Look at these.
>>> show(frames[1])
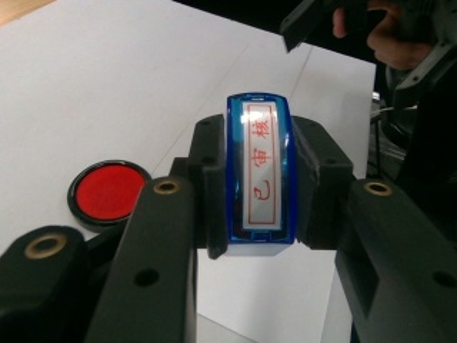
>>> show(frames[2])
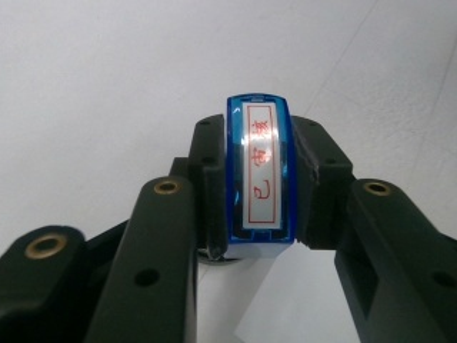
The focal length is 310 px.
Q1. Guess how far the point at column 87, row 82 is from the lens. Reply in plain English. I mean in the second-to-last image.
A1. 36.5 cm or so.

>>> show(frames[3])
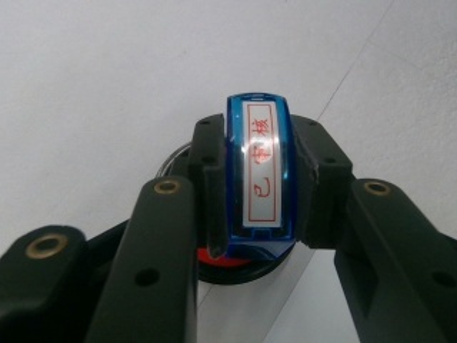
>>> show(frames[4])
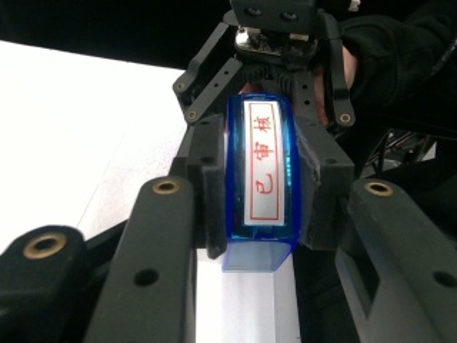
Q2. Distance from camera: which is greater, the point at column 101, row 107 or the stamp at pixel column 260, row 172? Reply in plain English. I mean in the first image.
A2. the point at column 101, row 107

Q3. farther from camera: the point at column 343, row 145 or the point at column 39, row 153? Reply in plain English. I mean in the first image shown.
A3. Farther: the point at column 343, row 145

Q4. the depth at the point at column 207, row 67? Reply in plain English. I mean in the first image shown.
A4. Depth: 42.0 cm.

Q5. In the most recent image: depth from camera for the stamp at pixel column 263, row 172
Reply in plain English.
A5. Roughly 9.9 cm.

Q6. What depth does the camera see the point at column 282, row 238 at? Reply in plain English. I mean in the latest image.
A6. Maybe 9.7 cm.

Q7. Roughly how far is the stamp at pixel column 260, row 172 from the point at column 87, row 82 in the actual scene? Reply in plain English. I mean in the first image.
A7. Roughly 33.4 cm.

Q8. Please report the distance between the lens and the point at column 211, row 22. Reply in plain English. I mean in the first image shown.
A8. About 50.8 cm.

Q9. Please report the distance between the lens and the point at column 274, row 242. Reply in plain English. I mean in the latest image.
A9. Maybe 9.7 cm.

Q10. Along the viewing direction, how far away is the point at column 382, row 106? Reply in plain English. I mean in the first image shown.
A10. It's roughly 80.3 cm from the lens.

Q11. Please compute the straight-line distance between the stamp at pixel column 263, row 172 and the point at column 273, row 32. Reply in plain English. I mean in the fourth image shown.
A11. Best guess: 11.3 cm.

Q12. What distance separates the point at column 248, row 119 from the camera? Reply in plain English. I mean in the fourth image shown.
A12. It's about 10.7 cm away.

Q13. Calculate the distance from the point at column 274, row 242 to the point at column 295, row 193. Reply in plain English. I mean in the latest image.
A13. About 1.7 cm, straight-line.

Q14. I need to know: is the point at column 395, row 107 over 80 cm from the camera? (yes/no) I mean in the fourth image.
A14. no

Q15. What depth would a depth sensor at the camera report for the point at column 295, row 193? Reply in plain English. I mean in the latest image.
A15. It's roughly 9.8 cm from the lens.

